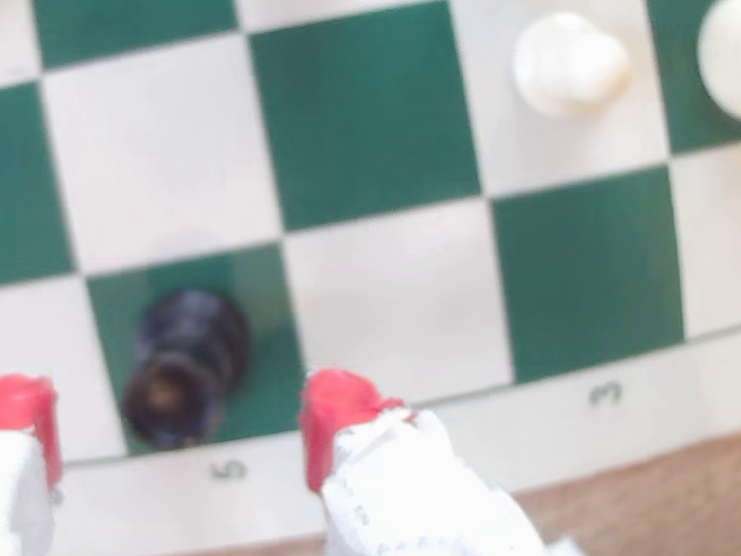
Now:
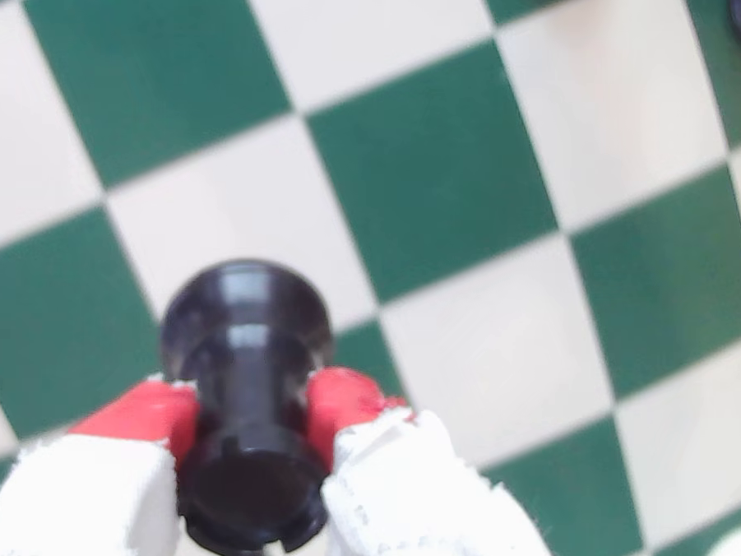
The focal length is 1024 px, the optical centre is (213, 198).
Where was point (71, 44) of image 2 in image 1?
out of view
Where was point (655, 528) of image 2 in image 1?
out of view
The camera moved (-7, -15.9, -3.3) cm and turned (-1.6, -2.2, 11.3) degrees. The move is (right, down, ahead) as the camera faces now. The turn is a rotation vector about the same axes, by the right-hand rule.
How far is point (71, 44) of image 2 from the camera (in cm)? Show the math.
Match in image 1: out of view, so can't triangulate
Depth ≈ 17.7 cm
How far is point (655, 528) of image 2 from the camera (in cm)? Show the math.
Match in image 1: out of view, so can't triangulate
Depth ≈ 19.0 cm
